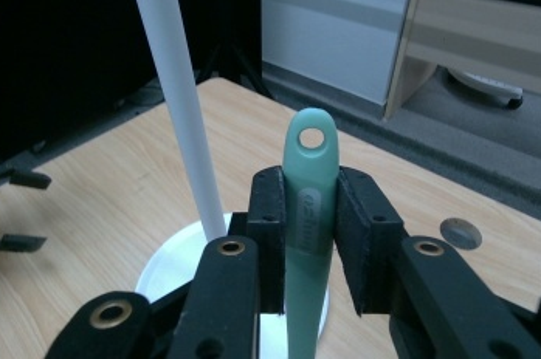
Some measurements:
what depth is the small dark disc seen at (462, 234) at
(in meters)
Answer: 0.421 meters
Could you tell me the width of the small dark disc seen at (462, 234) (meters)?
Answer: 0.049 meters
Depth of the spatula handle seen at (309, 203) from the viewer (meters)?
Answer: 0.101 meters
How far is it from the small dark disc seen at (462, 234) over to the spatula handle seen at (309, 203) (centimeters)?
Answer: 39.5 centimeters
